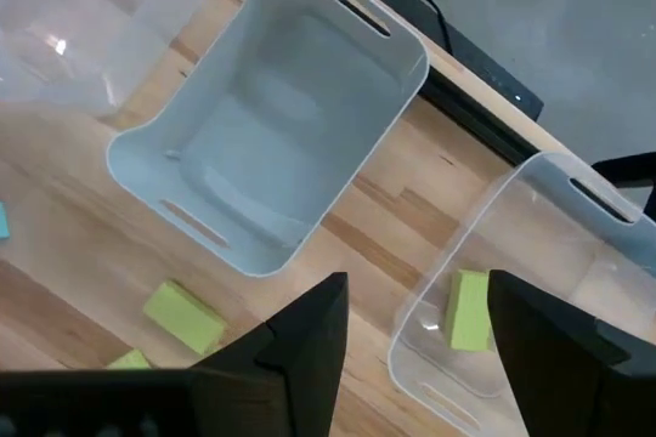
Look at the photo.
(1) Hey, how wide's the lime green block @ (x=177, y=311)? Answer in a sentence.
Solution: The lime green block @ (x=177, y=311) is roughly 3.4 cm across.
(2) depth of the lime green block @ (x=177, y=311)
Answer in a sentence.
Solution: From the viewpoint of this photo, the lime green block @ (x=177, y=311) is 32.6 cm away.
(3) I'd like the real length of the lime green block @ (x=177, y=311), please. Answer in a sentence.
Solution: The object referred to as the lime green block @ (x=177, y=311) is roughly 6.4 cm long.
